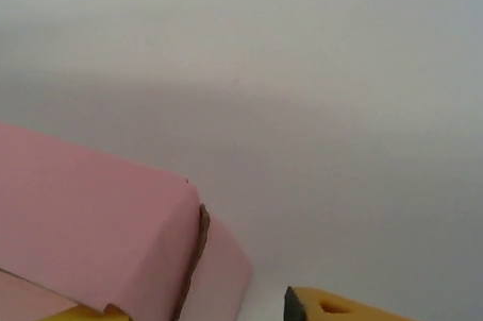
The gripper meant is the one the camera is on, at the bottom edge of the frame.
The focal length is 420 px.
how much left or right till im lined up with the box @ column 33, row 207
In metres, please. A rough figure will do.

left 0.04 metres

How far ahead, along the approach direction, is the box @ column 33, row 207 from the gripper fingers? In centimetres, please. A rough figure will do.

~1 centimetre

